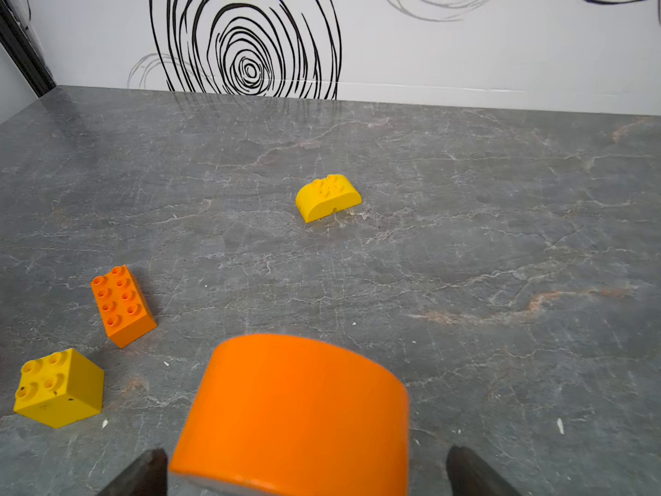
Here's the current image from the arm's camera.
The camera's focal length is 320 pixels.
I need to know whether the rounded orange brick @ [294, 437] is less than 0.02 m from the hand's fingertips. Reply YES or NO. NO
